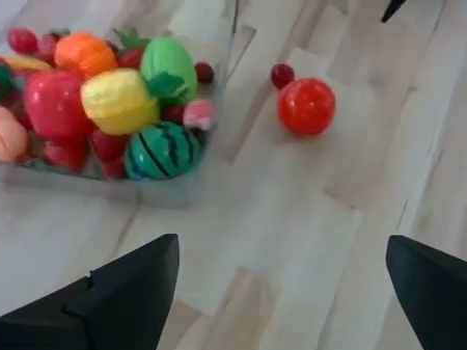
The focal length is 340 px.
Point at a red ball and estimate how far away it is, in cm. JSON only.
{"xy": [307, 100], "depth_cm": 29.8}
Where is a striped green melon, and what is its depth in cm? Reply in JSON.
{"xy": [164, 150], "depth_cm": 25.0}
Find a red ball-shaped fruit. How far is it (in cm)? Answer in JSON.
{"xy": [21, 37], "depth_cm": 31.2}
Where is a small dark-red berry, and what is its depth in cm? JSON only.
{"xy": [203, 69], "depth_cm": 32.5}
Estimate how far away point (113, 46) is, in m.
0.322
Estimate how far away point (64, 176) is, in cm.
30.1
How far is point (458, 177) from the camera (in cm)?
33.5
